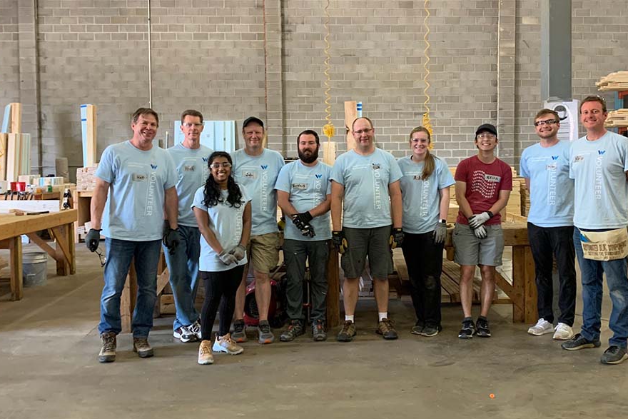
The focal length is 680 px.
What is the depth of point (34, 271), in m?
7.570
